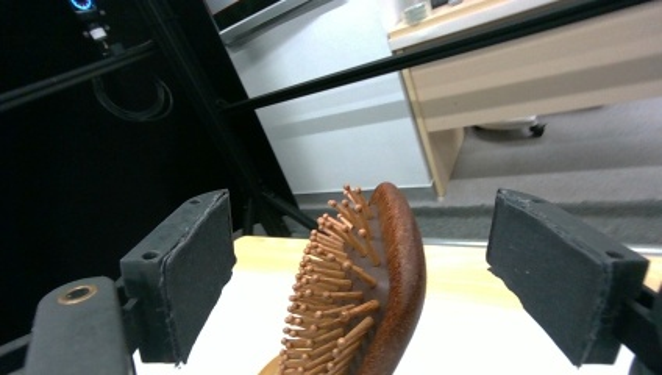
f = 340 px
Please give distance of point (113, 224) from the brush near (375, 282). [feet] A rough figure will do.
4 ft.
If I'm looking through this camera, how far away is point (470, 238)? [feet] A rough figure will do.
4 ft.
Tell me which of point (639, 155) and the brush near (375, 282) is more distant from the lens.
Point (639, 155).
Which of these two is further from the camera: point (113, 224), point (420, 174)?
Point (420, 174).
Okay, point (389, 96) versus point (455, 263): which one's closer to the camera?
Point (455, 263).
Kindly provide the distance between point (455, 263) and point (506, 183). [feet] A rough figure will do.
4 ft.
How much distance separates the camera from point (506, 183)? [feet] A rough figure will do.
5 ft.
